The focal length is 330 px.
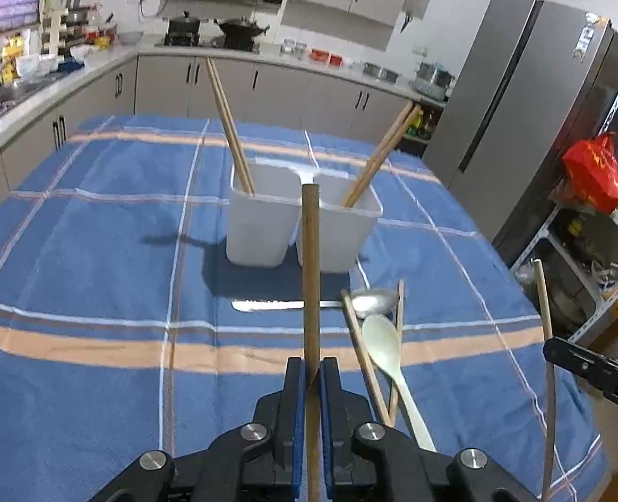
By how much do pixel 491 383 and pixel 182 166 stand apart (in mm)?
521

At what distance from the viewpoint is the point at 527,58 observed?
1.20 m

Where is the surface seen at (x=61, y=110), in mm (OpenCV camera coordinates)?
(-896, -540, 854)

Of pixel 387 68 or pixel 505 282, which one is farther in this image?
pixel 387 68

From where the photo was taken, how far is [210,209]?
1.339ft

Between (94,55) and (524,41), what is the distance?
7.795ft

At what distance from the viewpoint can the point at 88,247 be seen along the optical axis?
1.000 feet

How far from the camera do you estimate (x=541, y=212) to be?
141.6cm

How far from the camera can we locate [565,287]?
1.49 meters

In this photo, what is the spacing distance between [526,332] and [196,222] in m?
0.48

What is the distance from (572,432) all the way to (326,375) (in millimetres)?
403

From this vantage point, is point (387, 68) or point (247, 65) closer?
point (247, 65)

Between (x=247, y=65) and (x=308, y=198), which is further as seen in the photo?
(x=247, y=65)

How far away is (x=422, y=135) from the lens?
248.1 cm

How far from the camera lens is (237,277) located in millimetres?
333

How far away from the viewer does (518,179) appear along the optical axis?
1.35 meters

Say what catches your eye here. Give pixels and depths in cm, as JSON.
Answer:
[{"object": "blue checked tablecloth", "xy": [76, 274], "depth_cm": 27.4}, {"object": "metal spoon", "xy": [374, 301], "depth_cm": 34.1}, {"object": "knife", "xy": [270, 306], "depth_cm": 31.6}, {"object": "pale green spoon", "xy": [389, 348], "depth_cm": 30.2}, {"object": "grey fridge", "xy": [517, 104], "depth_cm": 131.7}, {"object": "brown chopstick", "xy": [311, 274], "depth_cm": 11.4}]

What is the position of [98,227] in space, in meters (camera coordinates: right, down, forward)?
(-0.250, -0.034, 0.330)
